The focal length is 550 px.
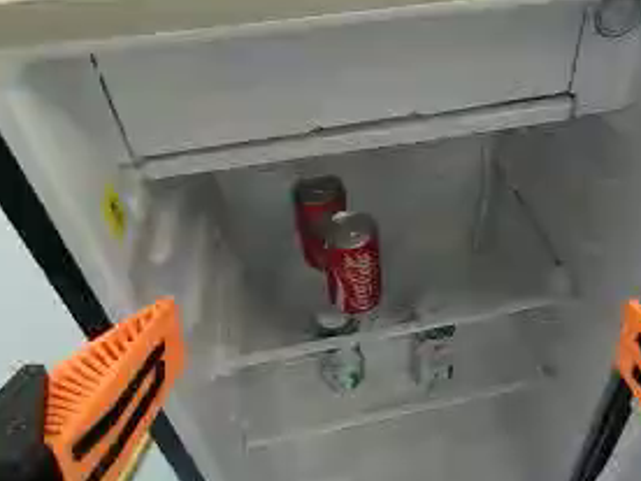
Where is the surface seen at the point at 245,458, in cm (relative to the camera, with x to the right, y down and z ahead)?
(-8.4, 25.8, 69.7)

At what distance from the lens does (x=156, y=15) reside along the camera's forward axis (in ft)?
0.849

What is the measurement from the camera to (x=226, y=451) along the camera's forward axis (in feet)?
2.008

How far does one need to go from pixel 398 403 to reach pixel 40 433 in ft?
2.122

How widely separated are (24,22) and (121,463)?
0.200 m

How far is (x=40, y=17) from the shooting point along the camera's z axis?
0.256 m

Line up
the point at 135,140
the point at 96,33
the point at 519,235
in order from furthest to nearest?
the point at 519,235
the point at 135,140
the point at 96,33

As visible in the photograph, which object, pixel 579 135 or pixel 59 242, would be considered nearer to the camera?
pixel 59 242

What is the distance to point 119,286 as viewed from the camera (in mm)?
386

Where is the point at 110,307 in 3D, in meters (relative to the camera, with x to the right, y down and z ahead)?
(-0.135, 0.043, 0.392)

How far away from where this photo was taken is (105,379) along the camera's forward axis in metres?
0.149

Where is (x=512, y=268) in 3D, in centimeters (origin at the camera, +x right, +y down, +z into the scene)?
(27.5, 4.1, 76.2)

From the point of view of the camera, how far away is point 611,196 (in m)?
0.469

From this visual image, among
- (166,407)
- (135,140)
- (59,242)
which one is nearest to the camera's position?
(59,242)

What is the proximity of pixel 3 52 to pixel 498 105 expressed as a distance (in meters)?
0.325

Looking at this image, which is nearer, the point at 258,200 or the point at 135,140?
the point at 135,140

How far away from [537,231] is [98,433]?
1.984 ft

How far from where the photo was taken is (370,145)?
43.0 cm

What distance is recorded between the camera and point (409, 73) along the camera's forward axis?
1.250 feet

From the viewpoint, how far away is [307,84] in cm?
37.9

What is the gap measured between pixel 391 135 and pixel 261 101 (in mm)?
105

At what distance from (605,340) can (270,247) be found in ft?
1.558

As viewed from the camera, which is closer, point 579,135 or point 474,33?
point 474,33
